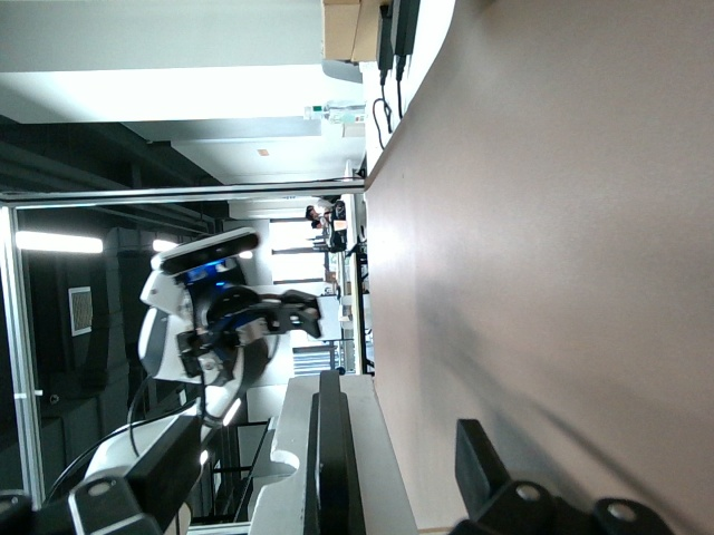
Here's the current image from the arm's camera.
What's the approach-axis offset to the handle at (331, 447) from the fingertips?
I'd say 5.1cm.
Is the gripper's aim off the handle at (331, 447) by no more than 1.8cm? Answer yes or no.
no
